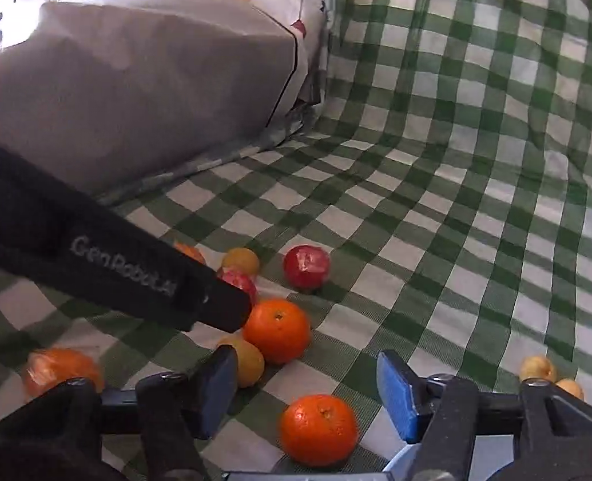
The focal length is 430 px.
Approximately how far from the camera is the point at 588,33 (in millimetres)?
396

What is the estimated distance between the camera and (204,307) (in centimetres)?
12.1

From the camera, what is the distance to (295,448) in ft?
0.613

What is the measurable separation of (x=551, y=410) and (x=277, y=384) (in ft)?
0.577

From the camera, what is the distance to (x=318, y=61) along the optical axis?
20.85 inches

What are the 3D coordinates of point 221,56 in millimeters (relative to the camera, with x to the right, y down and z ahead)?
(-70, -173, 374)

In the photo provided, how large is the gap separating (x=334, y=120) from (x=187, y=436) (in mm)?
537

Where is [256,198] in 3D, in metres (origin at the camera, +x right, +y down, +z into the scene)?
(-0.036, -0.038, 0.388)

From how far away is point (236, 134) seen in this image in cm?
45.5

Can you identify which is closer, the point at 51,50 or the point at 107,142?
the point at 51,50

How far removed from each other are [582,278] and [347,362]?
287 mm

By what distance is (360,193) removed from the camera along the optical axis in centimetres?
42.6

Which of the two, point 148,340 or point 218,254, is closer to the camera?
point 148,340

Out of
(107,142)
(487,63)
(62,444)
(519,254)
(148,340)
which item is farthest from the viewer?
(487,63)

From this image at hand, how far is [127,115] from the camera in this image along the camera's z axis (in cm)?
31.1

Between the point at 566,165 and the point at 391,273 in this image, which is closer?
the point at 391,273

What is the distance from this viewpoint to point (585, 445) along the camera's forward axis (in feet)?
0.180

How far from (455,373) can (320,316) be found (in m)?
0.099

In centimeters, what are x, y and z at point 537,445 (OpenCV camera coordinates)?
(4.2, 3.6, 6.0)

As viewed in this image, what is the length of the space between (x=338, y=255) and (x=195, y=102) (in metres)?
0.191

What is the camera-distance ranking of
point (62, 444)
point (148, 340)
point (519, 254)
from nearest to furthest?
point (62, 444) → point (148, 340) → point (519, 254)

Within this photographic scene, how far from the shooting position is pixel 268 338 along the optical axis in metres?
0.235

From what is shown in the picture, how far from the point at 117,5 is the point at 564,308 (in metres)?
0.467
